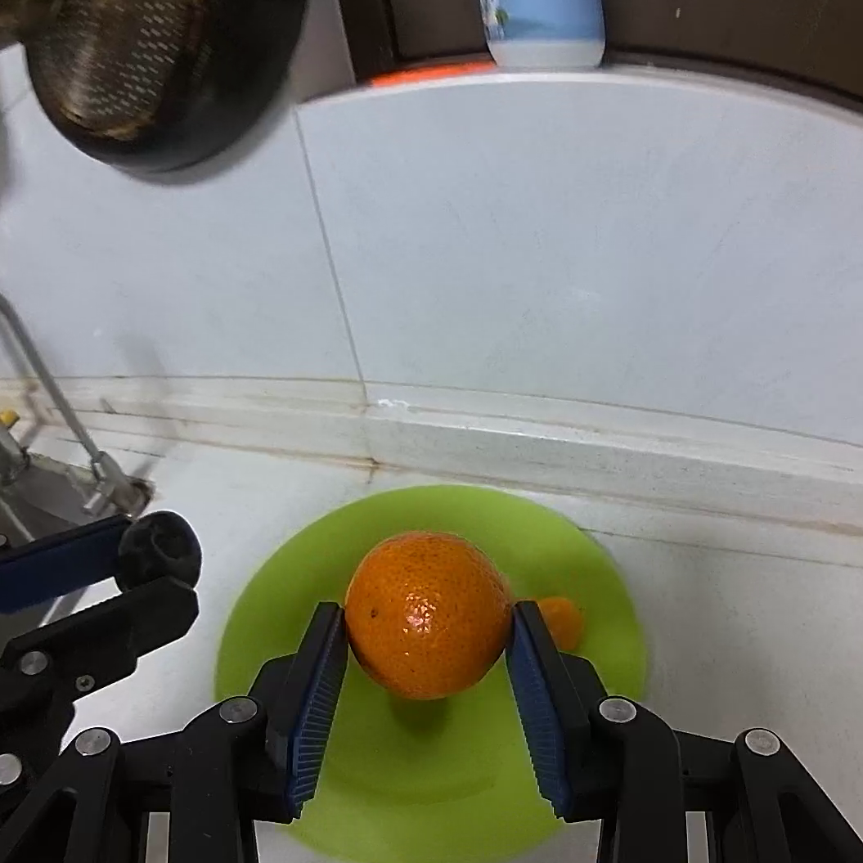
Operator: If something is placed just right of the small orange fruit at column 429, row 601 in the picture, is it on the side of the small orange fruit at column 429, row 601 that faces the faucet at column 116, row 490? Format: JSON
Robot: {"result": "no"}
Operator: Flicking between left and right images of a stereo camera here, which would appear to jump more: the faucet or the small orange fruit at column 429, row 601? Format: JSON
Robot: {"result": "the small orange fruit"}
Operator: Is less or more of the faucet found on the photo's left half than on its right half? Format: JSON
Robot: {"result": "more"}
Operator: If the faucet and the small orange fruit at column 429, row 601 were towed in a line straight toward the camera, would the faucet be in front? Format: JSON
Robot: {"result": "no"}
